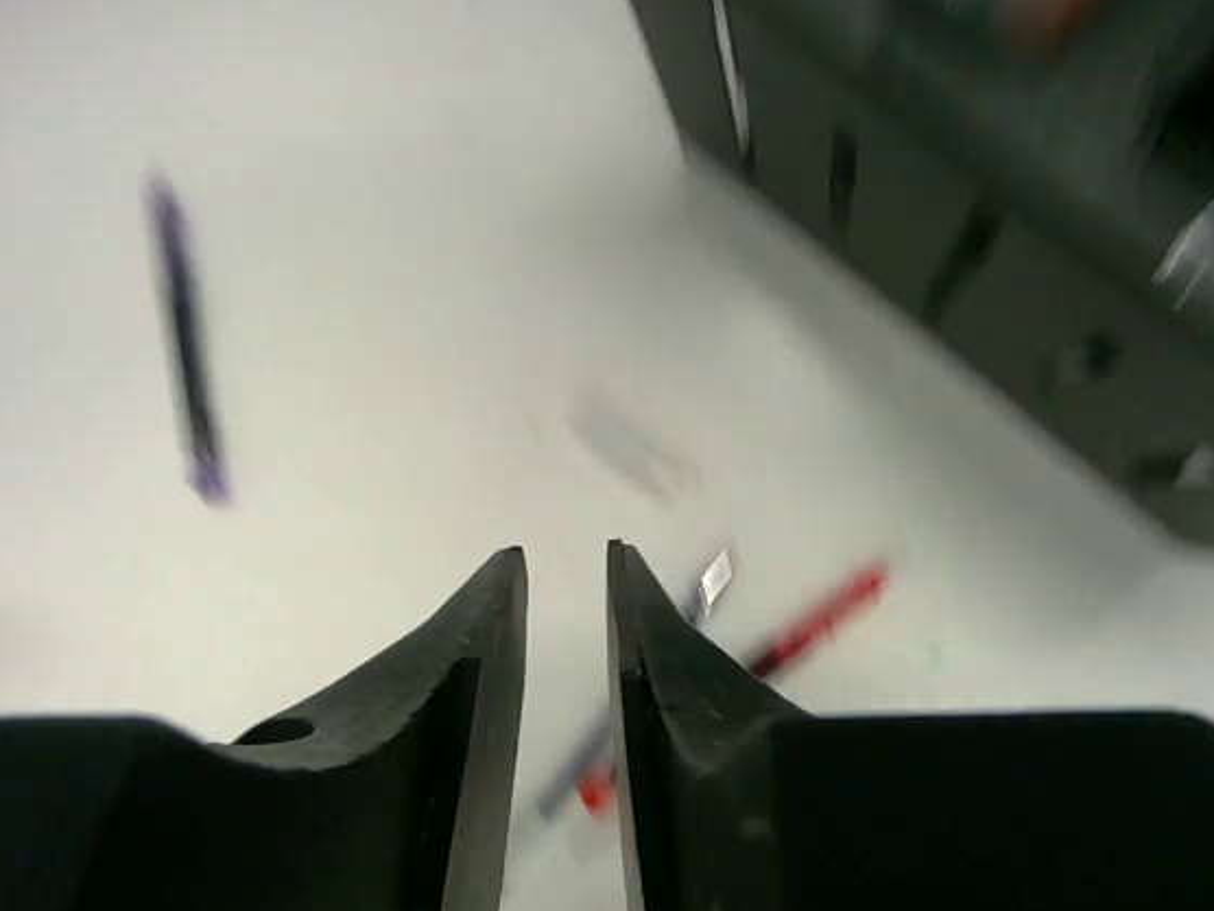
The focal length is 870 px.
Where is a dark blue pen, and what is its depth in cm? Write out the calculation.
Location: (171, 230)
Edges: (162, 179), (211, 501)
Size in pixels = √((211 − 162)² + (501 − 179)²) = 326 px
Actual size ≈ 12.4 cm
Depth = focal length × actual size / size in pixels = 870 × 12.4 / 326 = 33.1 cm
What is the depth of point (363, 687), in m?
0.087
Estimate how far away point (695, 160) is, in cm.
27.5
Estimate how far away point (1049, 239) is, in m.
0.135
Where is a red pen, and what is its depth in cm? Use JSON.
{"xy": [861, 590], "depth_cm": 25.1}
